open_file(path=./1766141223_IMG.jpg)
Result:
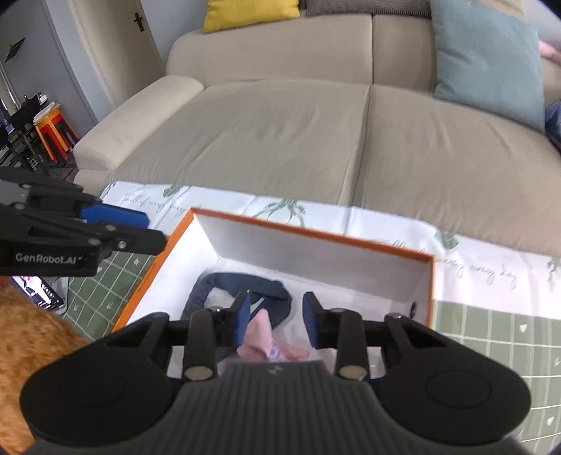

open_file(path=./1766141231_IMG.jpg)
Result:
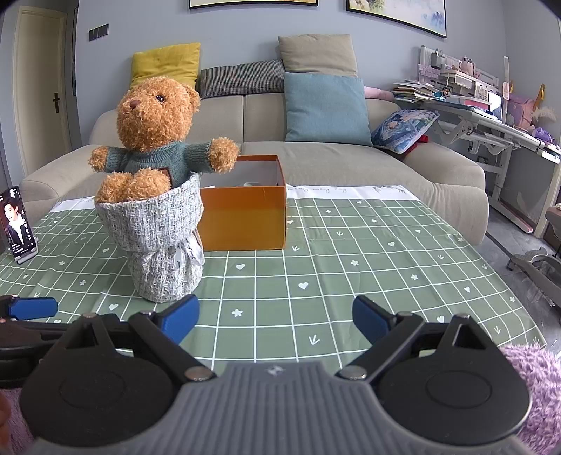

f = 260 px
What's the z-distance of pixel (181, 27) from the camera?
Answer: Roughly 113.6 cm from the viewpoint.
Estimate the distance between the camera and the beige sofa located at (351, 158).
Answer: Roughly 95.8 cm.
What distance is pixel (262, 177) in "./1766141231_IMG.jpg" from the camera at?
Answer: Its depth is about 59.5 cm.
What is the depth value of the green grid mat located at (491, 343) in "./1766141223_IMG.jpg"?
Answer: 24.2 cm.
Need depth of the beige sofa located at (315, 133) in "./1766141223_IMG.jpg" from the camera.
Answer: About 57.5 cm from the camera.
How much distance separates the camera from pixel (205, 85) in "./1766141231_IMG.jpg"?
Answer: Around 125.1 cm.
